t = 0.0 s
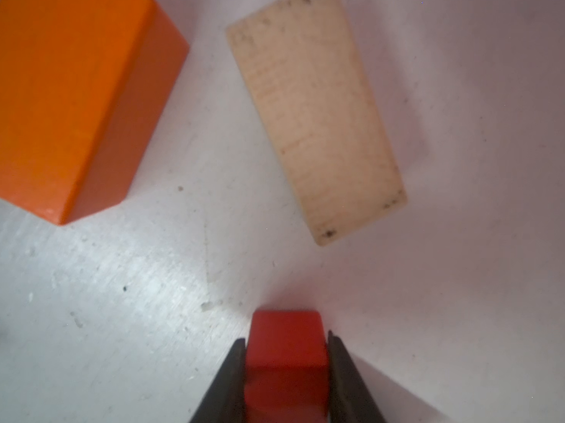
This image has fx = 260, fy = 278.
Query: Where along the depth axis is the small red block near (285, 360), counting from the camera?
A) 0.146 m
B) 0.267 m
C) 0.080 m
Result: C
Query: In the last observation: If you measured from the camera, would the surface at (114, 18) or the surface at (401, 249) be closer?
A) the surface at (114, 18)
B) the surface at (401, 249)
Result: A
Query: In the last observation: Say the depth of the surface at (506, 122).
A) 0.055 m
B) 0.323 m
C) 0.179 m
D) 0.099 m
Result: D
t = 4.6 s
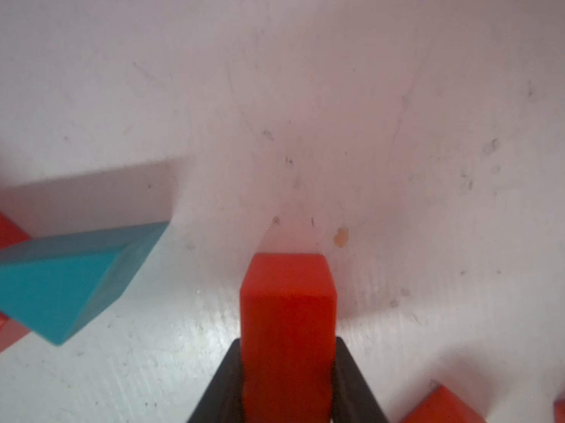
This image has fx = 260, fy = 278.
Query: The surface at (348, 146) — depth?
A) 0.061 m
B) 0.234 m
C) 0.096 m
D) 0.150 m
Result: C
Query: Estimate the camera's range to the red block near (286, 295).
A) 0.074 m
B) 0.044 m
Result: A
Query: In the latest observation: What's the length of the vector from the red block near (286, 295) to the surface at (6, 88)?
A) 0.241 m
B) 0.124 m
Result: B
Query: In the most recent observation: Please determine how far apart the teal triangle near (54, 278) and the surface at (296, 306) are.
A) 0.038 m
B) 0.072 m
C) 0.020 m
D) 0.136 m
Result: B
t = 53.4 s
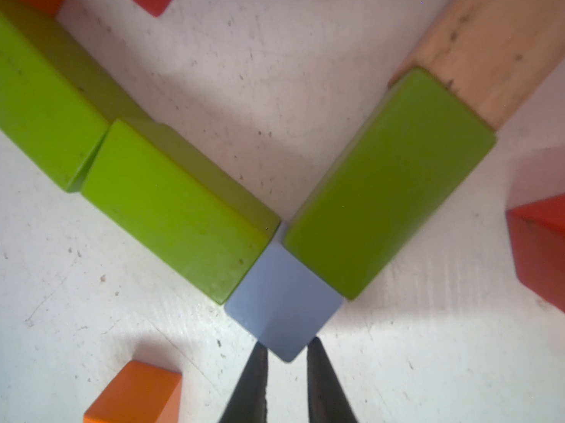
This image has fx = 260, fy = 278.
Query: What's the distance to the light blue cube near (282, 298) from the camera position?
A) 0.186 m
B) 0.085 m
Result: B
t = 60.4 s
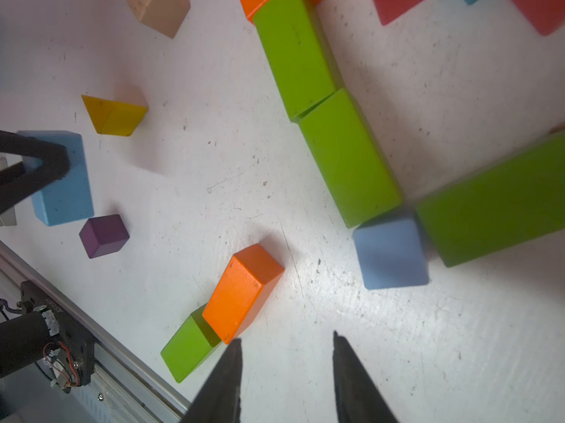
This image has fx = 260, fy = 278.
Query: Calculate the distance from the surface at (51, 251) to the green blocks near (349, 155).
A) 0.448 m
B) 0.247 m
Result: A
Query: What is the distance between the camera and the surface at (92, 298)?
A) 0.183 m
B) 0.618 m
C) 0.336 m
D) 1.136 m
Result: C
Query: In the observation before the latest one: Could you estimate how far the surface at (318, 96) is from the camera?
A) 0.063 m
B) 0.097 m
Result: B
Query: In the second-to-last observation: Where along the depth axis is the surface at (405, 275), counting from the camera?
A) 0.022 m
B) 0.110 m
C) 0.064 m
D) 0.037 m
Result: B
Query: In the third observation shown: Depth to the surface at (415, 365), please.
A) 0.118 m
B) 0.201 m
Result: A
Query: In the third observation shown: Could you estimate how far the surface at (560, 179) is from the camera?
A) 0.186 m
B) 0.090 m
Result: B
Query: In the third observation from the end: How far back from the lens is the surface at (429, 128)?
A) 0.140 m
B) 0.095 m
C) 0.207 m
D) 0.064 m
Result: B
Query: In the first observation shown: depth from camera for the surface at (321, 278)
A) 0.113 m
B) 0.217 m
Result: A
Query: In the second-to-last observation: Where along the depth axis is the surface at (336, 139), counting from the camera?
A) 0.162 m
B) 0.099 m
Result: B
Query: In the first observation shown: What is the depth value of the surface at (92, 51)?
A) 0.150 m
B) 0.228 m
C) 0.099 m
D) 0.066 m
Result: D
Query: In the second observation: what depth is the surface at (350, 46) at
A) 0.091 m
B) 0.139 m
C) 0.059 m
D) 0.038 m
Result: A
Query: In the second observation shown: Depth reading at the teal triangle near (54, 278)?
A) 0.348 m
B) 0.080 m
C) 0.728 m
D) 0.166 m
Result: B
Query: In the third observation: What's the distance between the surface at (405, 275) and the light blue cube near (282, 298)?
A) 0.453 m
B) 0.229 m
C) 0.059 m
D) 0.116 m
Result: C
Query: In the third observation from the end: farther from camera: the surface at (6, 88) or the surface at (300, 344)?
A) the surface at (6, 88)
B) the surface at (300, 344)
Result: A
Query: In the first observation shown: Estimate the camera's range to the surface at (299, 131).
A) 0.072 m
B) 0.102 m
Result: A
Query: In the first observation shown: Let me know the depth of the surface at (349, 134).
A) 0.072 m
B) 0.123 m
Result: A
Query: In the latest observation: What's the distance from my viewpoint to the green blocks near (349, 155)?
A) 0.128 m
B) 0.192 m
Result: A
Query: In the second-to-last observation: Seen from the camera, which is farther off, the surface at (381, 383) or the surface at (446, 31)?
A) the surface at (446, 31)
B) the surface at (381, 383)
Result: B
